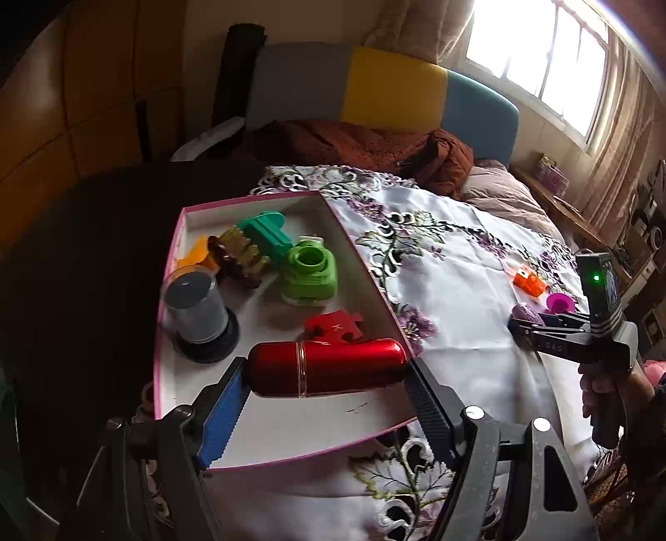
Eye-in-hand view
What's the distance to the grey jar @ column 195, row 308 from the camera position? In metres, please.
~0.155 m

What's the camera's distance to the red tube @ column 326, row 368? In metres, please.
~0.104 m

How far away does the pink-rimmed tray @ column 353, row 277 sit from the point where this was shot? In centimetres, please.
~25.4 cm

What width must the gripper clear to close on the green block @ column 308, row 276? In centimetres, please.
~5.1 cm

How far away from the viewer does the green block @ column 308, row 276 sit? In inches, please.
~8.4 in

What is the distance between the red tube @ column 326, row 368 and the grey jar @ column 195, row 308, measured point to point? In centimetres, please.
~10.4 cm

